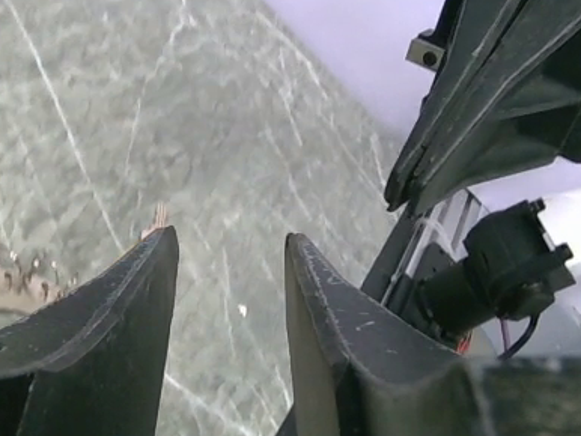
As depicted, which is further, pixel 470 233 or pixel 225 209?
pixel 470 233

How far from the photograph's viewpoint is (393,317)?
0.315ft

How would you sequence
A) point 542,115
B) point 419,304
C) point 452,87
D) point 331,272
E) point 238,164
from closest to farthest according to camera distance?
point 331,272 → point 452,87 → point 542,115 → point 238,164 → point 419,304

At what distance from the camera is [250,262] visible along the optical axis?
490 millimetres

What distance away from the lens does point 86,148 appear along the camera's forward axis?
440mm

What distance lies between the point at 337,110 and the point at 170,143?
0.297m

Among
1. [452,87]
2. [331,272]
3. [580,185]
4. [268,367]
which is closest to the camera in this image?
[331,272]

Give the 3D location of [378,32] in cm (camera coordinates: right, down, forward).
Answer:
(12.0, -25.3, 79.4)

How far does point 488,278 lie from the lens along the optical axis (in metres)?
0.537

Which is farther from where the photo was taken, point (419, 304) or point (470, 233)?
point (419, 304)

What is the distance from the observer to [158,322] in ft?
0.413

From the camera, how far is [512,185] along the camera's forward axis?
2.717 feet

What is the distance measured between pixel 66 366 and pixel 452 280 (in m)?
0.545

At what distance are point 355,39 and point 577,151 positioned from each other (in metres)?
0.646

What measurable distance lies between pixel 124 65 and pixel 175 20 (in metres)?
0.123

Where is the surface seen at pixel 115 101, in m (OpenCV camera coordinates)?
(-0.150, -0.099, 0.488)

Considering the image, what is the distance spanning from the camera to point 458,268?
58.0cm

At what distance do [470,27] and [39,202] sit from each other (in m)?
0.315

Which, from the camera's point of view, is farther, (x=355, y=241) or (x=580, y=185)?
(x=580, y=185)

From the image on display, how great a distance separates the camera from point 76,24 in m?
0.508

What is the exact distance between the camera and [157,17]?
59.8 cm

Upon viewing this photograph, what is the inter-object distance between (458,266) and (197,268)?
266 mm

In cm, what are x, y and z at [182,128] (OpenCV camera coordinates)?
(-9.8, -8.1, 52.7)
